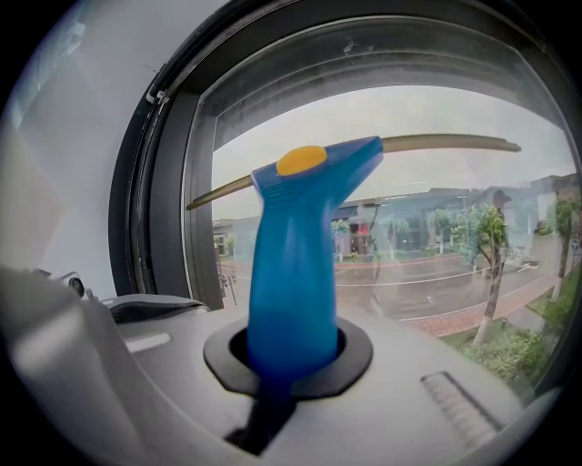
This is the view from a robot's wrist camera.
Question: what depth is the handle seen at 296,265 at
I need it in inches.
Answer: 2.1 inches.

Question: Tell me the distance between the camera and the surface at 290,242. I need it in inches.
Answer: 2.2 inches.

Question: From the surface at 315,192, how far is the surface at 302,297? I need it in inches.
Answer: 1.8 inches.

